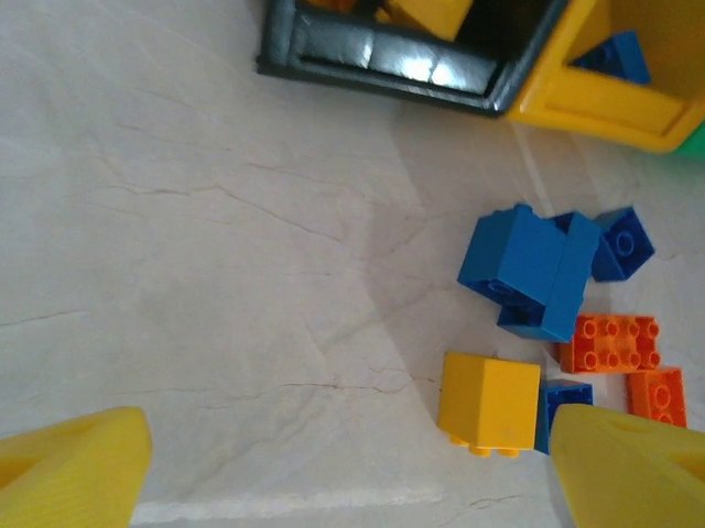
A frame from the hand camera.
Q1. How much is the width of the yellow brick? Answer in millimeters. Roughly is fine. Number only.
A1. 44

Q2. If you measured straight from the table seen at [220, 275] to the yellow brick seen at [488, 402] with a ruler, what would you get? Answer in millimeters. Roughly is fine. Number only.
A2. 128

